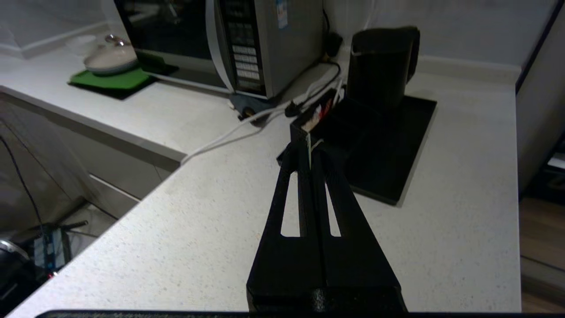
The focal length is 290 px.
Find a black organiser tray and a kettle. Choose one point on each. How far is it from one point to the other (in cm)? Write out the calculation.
Black organiser tray: pixel (377, 139), depth ≈ 60.6 cm
Kettle: pixel (385, 47), depth ≈ 54.4 cm
Difference in the image plane ≈ 16.9 cm
Depth difference = 60.6 - 54.4 = 6.2 cm
Straight-line distance = sqrt(difference in the image plane^2 + depth difference^2) = sqrt(16.9^2 + 6.2^2) = 18.0 cm
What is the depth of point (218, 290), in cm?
40.1
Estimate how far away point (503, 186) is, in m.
0.502
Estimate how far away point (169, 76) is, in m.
0.863
